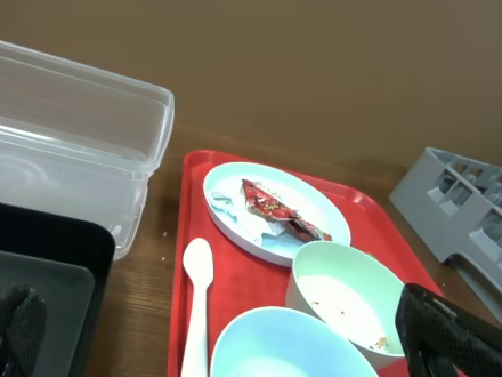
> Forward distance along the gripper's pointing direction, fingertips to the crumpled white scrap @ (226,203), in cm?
approx. 30.4 cm
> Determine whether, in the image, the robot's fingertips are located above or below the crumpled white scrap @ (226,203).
below
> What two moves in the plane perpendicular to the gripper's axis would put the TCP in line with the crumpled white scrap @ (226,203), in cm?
right 0.7 cm and down 15.3 cm
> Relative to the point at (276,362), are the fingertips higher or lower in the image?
higher
